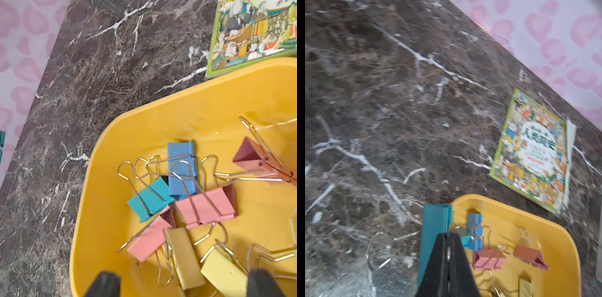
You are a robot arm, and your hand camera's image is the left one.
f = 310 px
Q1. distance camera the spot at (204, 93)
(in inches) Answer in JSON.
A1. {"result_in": 9.8}

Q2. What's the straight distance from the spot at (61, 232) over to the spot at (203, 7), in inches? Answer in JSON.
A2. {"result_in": 13.4}

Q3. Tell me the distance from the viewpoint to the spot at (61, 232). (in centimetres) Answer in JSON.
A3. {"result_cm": 45.8}

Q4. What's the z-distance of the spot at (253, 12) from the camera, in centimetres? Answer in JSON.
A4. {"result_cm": 30.9}

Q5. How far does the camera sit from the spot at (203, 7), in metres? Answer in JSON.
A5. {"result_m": 0.376}

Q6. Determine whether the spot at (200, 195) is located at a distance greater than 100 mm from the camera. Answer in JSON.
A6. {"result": true}

